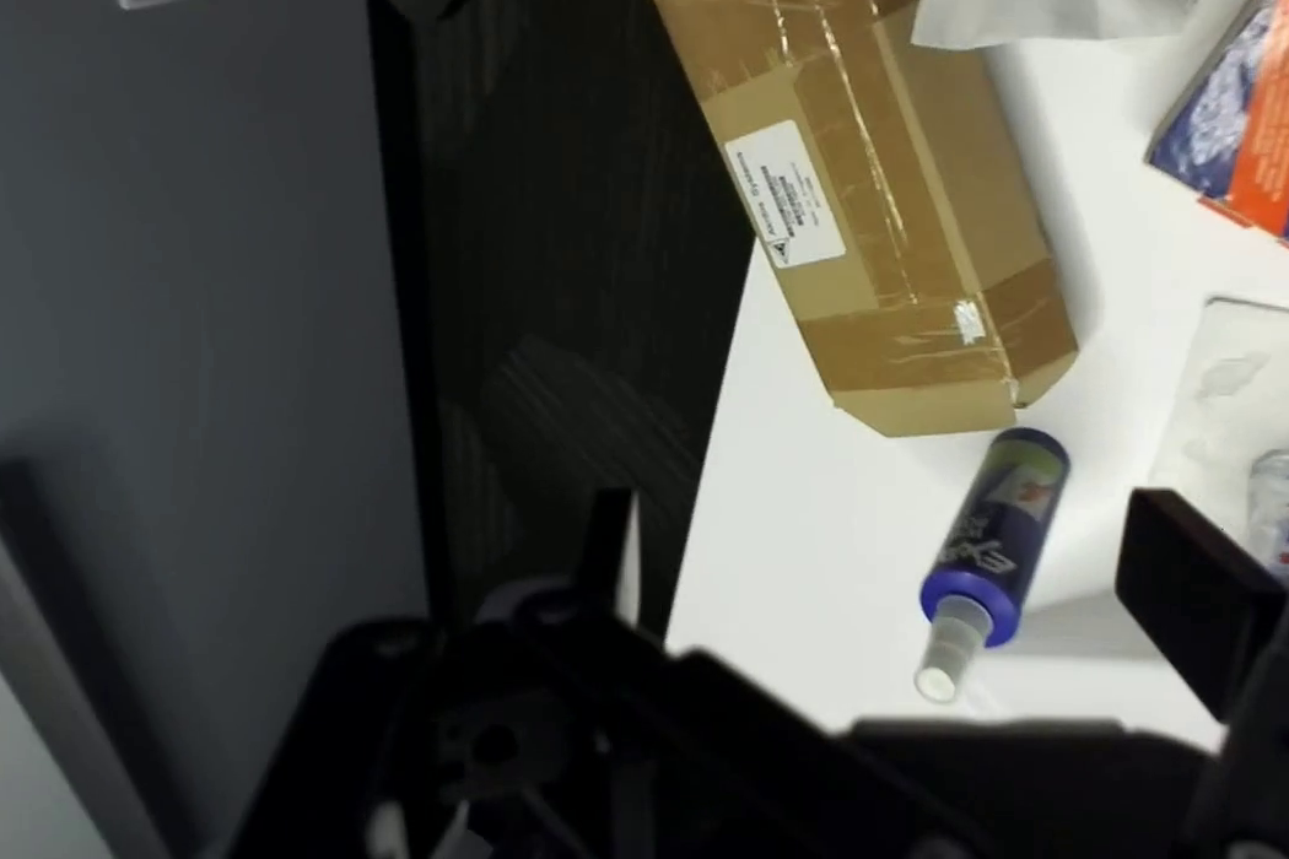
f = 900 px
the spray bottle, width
~5 cm
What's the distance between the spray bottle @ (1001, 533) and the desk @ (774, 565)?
~28 cm
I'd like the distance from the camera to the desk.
~74 cm
